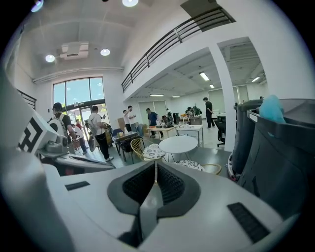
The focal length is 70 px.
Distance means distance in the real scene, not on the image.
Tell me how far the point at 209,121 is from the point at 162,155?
4007 millimetres

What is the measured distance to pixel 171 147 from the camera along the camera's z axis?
86.1 cm

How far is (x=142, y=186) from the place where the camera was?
0.072 meters

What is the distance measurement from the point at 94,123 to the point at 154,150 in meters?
1.983

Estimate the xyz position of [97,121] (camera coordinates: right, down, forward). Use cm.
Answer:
(-180.0, -9.1, 190.6)

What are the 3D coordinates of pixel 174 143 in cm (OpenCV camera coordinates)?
(23.7, 25.5, 98.3)

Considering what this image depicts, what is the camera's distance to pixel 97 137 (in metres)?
1.887

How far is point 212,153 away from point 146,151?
62.20 inches

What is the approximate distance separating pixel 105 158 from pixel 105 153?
0.161m

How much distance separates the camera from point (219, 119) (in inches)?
63.74

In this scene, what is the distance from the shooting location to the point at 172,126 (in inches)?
123.27

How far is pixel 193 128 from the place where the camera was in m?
2.018

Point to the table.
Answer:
[178, 144]

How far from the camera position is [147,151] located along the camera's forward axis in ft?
4.224

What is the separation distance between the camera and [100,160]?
1.923 metres
